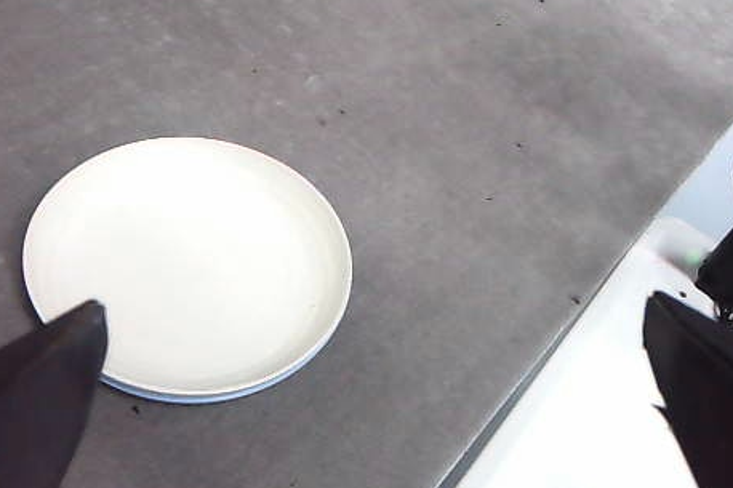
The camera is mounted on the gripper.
left or right of the gripper, the white plate near 188,266?
left
how much further does the gripper need to advance to be level with the white plate near 188,266
around 326 millimeters
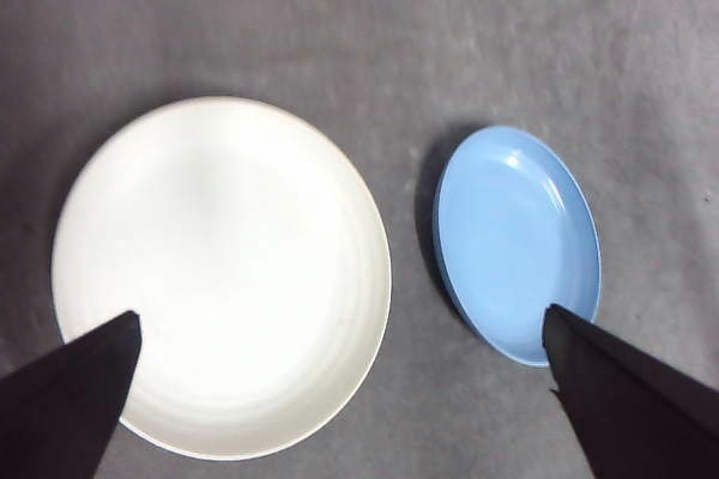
left or right of the gripper, the white plate near 222,276?
left
how much further does the gripper need to advance to be level with the blue plate near 515,240
around 328 millimeters
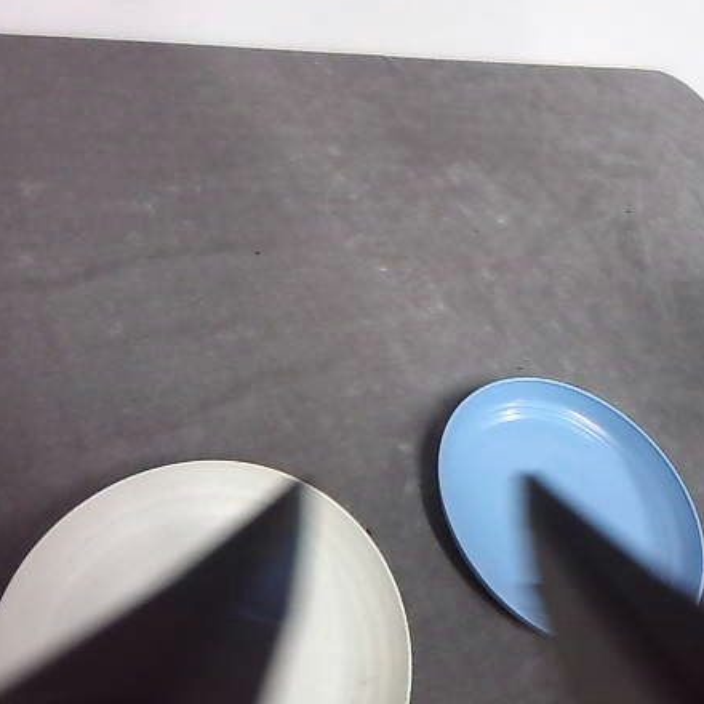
left or right of the gripper, the white plate near 135,578?
left
how much further does the gripper need to advance to be level with the white plate near 135,578
around 210 millimeters
